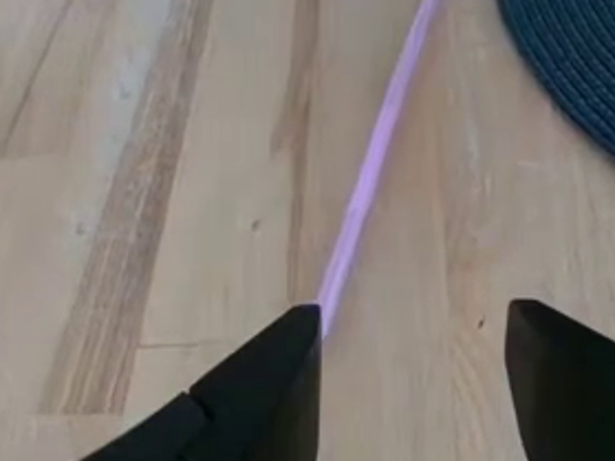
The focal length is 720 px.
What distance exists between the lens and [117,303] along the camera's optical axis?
0.762ft

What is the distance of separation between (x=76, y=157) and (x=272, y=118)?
76 millimetres

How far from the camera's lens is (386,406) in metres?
0.198

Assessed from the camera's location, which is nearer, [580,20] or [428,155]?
[428,155]

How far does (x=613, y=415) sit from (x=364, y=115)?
0.200 metres

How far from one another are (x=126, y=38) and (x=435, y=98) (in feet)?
0.456

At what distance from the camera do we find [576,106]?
0.243 meters

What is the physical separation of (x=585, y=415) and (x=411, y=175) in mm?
169

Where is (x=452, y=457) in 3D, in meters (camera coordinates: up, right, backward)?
(-0.059, 0.038, -0.187)

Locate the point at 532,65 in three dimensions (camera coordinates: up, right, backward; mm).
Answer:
(61, 83, -258)

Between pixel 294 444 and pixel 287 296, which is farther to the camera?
pixel 287 296

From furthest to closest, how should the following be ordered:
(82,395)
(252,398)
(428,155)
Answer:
(428,155) → (82,395) → (252,398)

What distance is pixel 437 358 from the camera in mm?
203

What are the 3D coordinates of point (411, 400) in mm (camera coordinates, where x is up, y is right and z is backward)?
(-47, 29, -198)

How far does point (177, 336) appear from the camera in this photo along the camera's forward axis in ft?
0.727

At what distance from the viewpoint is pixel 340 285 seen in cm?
22.2

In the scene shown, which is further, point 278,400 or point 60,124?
point 60,124

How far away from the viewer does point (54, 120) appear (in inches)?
11.29

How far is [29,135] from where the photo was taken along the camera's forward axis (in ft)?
0.932

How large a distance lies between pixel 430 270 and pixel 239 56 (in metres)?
0.128

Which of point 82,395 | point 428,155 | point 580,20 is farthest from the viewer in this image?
point 580,20

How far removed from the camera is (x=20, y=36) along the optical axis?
32.2 cm

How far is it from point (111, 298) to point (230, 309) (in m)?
0.040
